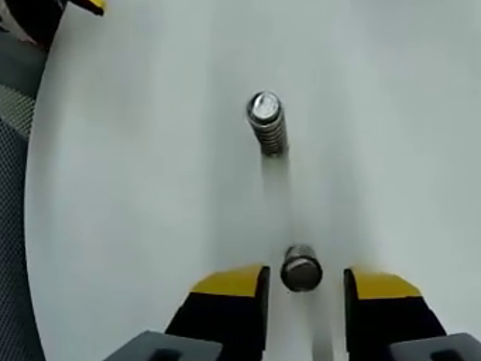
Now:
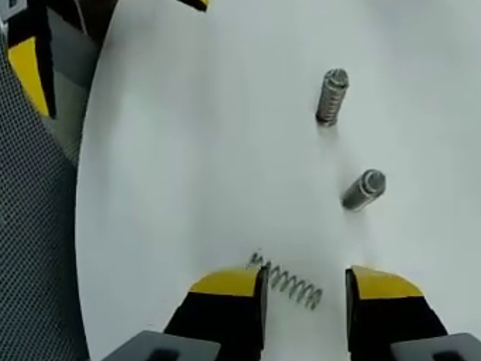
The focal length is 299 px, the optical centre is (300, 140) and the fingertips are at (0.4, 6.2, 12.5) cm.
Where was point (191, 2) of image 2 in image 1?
[92, 10]
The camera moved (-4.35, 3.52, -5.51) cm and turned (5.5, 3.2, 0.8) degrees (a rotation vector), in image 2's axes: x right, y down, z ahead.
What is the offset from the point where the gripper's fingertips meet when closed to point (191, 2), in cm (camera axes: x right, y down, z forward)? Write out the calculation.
Same point in image 1: (92, 10)
Lens distortion: too large to triangulate
Estimated depth ≈ 17.5 cm
Right of the camera ≈ -7.3 cm
Down from the camera ≈ -9.2 cm
Offset = (right, down, depth) - fingertips = (-7.3, -9.2, 17.5) - (0.4, 6.2, 12.5) = (-7.7, -15.4, 5.0) cm
Would closing now pinch that exact spot? no
